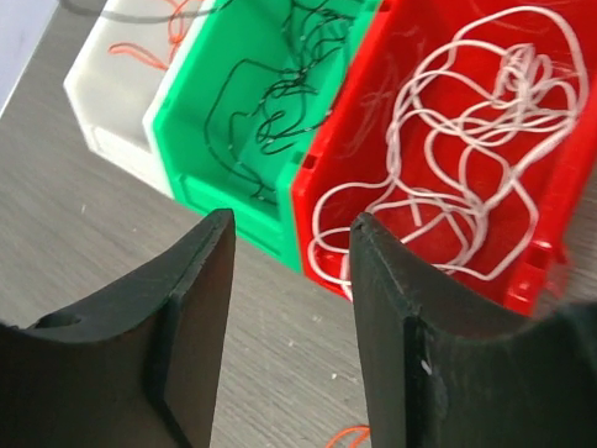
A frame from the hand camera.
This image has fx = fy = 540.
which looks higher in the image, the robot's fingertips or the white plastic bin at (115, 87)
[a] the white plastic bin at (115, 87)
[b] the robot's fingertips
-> a
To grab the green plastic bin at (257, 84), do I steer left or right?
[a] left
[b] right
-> a
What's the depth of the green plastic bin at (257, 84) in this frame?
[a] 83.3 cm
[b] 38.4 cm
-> b
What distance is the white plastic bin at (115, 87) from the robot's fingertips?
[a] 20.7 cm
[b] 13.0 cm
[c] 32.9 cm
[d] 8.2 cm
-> c
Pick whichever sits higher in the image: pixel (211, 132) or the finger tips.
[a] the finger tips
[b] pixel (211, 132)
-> b
